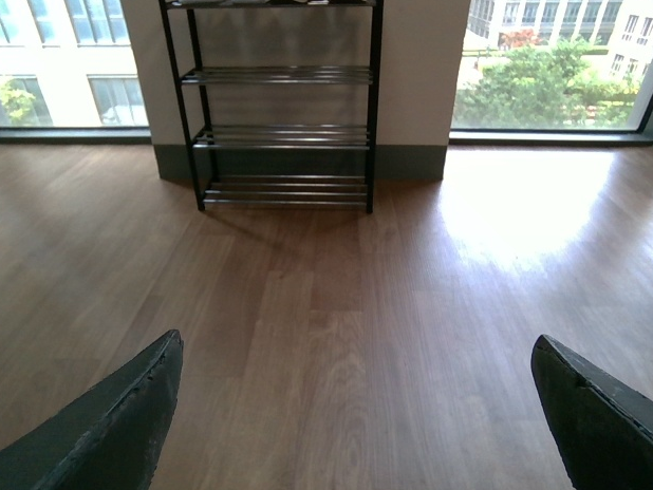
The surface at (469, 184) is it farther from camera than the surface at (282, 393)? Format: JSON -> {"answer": true}
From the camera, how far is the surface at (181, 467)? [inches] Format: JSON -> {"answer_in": 23.2}
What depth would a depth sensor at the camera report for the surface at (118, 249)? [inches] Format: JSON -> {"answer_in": 40.5}
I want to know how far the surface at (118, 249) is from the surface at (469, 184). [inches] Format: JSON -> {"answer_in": 40.8}
